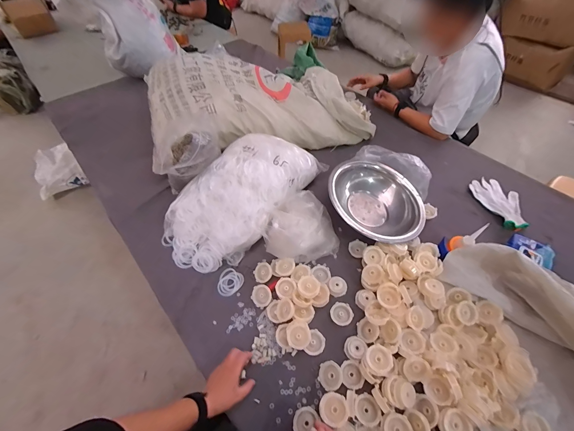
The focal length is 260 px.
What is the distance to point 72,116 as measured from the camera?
4.013 ft

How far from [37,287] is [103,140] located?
1.152 metres

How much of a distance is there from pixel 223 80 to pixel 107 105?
0.639m

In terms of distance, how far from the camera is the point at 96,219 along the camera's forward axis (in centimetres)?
176.2

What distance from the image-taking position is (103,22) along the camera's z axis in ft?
3.777

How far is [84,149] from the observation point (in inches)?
42.02

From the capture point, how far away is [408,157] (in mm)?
877

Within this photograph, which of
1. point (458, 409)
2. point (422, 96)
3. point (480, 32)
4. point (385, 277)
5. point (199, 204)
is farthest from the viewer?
point (422, 96)

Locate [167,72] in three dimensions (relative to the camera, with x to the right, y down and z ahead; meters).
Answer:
(-0.443, -0.528, 0.977)

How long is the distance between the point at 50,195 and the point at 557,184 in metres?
3.069

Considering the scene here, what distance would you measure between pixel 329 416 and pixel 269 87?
1.068m

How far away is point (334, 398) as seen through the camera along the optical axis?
54.5cm

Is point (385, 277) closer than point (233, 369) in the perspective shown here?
No

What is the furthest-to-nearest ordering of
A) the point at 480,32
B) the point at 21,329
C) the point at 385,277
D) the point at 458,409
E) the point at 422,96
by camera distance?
the point at 21,329, the point at 422,96, the point at 480,32, the point at 385,277, the point at 458,409

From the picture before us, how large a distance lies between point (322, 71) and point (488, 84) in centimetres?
63.3

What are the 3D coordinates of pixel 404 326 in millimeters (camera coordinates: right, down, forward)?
(280, 266, 630)

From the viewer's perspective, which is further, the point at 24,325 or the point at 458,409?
the point at 24,325

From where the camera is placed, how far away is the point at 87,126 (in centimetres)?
113.7

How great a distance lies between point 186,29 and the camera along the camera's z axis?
1.932 metres

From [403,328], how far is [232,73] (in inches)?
41.12

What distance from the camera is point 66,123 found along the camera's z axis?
1.207 metres

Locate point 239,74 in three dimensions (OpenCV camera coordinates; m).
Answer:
(-0.193, -0.568, 1.061)

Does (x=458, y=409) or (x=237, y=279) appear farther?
(x=237, y=279)
